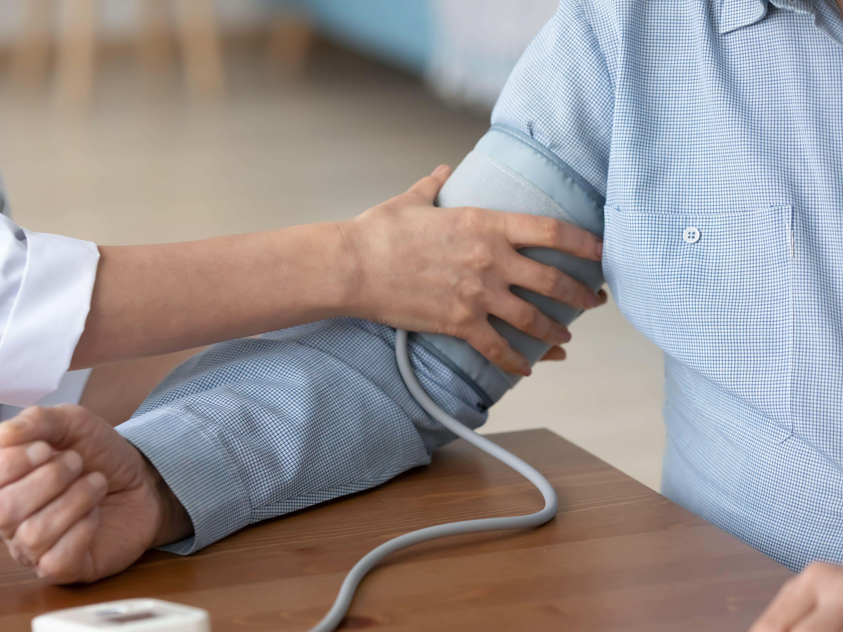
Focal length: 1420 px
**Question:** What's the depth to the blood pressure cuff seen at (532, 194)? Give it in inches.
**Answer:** around 33.3 in

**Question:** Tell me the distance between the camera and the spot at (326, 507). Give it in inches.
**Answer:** around 30.2 in

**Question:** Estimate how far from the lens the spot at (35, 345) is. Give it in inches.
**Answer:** around 28.6 in

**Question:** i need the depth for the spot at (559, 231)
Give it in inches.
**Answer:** around 32.6 in

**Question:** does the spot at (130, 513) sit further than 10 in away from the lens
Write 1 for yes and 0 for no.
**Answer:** 1

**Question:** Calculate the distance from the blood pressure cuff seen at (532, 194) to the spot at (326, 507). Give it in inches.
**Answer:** around 9.0 in

